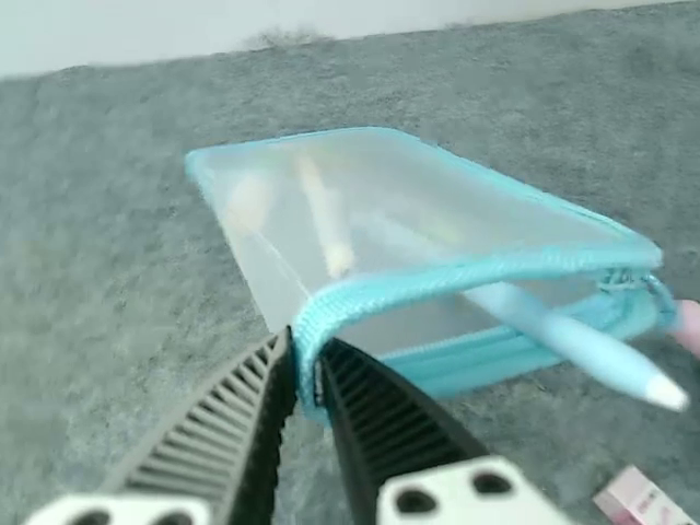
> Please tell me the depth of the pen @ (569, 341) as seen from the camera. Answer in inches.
Somewhere near 5.4 in.
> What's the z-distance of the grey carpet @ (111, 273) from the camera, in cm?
That's 27.6 cm.
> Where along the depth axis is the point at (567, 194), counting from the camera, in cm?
The camera is 29.5 cm from the point at (567, 194).
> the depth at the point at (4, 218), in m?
Roughly 0.311 m.
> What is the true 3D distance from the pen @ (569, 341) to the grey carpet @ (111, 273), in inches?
Around 9.4 in, point to point.
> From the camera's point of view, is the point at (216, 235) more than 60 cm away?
No
